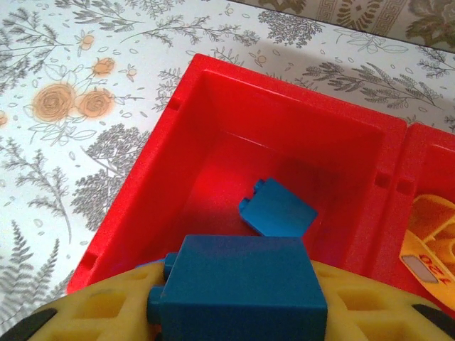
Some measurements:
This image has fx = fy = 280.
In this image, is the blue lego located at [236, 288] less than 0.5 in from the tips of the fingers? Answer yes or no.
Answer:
no
